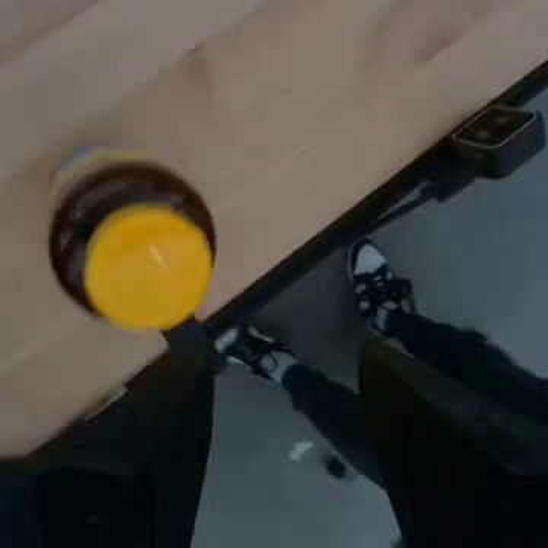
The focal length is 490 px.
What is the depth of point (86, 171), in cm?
21.4
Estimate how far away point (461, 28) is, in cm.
34.6
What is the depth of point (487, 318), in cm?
169.1
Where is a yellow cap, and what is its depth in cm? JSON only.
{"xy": [146, 253], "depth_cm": 18.1}
